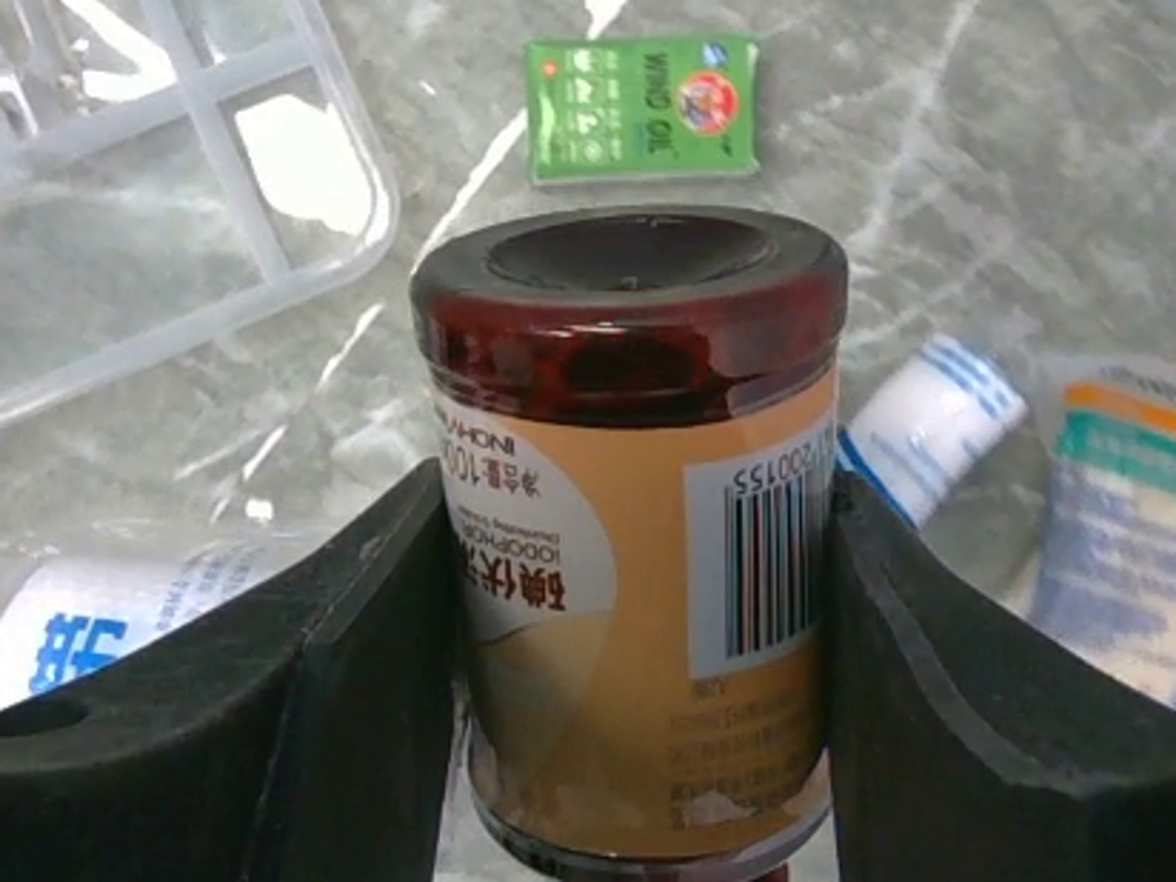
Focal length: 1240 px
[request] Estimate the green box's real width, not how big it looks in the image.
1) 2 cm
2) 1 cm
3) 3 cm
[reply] 3
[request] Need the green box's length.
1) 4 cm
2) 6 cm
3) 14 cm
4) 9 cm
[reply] 2
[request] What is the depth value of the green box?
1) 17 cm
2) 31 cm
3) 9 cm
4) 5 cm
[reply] 2
